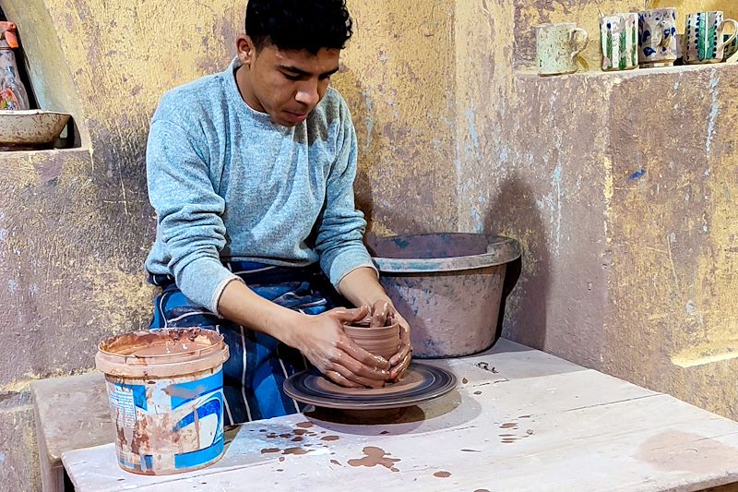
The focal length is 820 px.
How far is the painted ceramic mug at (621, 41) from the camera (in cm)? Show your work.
Edges: (618, 13), (619, 70)
Real size: about 16.7 cm
Apparent size = sqrt((619 - 618)^2 + (70 - 13)^2) = 57 px
Distance from the camera = focal length * real size / apparent size = 820 * 16.7 / 57 = 240.2 cm
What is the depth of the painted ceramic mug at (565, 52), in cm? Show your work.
Edges: (562, 23), (562, 74)
Real size: about 15.4 cm
Apparent size = 74 - 23 = 51 px
Distance from the camera = focal length * real size / apparent size = 820 * 15.4 / 51 = 247.6 cm
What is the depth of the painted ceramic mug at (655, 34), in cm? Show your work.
Edges: (657, 8), (658, 66)
Real size: about 17.2 cm
Apparent size = sqrt((658 - 657)^2 + (66 - 8)^2) = 58 px
Distance from the camera = focal length * real size / apparent size = 820 * 17.2 / 58 = 243.2 cm
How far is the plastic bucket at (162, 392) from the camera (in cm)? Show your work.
Edges: (162, 328), (161, 475)
Real size: about 30.2 cm
Apparent size = sqrt((162 - 161)^2 + (475 - 328)^2) = 147 px
Distance from the camera = focal length * real size / apparent size = 820 * 30.2 / 147 = 168.5 cm
